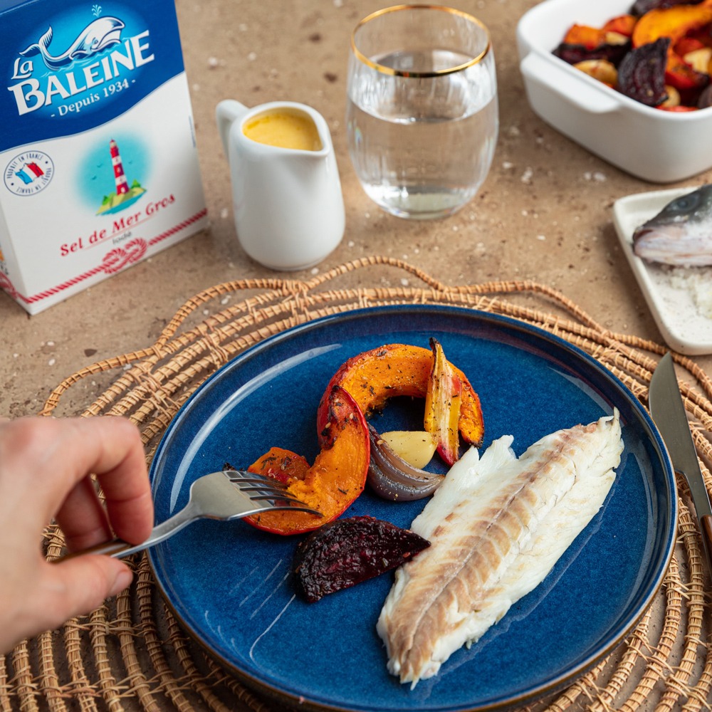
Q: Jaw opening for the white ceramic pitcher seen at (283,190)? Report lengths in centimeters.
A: Something like 6.3 cm.
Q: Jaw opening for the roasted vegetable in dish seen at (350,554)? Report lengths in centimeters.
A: Something like 2.9 cm.
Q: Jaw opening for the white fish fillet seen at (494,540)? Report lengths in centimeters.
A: Something like 6.1 cm.
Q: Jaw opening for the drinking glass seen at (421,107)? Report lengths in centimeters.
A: Something like 8.8 cm.
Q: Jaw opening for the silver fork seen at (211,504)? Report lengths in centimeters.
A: Something like 2.0 cm.
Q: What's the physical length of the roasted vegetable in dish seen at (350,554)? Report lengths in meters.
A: Around 0.058 m long.
